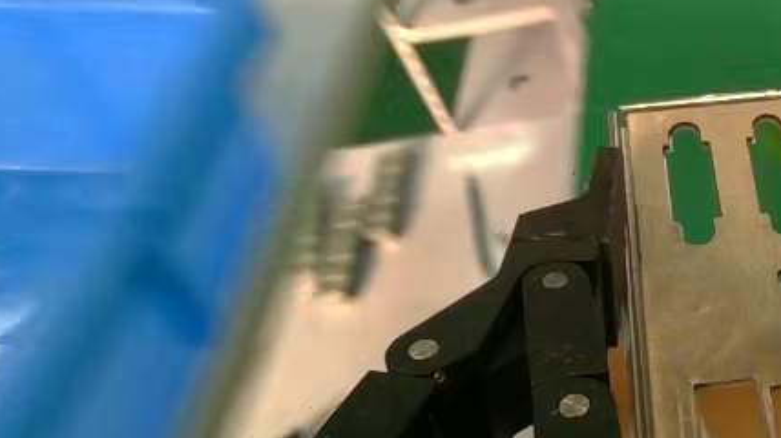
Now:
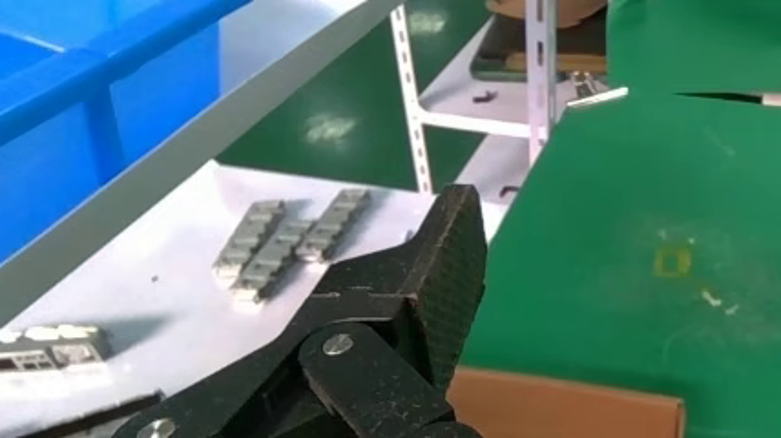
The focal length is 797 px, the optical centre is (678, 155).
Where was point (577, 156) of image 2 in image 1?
[627, 43]
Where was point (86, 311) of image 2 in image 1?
hidden
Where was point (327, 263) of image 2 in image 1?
[399, 236]
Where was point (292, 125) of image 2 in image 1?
hidden
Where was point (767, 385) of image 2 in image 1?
out of view
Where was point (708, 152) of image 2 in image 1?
out of view
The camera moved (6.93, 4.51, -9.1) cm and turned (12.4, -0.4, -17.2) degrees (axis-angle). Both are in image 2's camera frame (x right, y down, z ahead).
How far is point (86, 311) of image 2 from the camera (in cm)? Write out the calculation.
In image 1: hidden, so can't triangulate
Depth by eye: about 77.4 cm
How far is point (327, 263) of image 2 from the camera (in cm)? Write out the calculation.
In image 1: (399, 236)
Lens distortion: small
Without the rotation = (399, 236) rotated by (-12.4, 0.4, 17.2) degrees = (358, 323)
Disparity in y = 323 - 263 = 60 px
Pixels from centre = 323 - 155 = 168 px
Depth = (focal length * move down - pixels from centre * move ahead) / disparity = (797 * 4.51 - 168 * (-9.1)) / 60 = (3594.47 - (-1528.8)) / 60 = 5123.27 / 60 = 85.4 cm
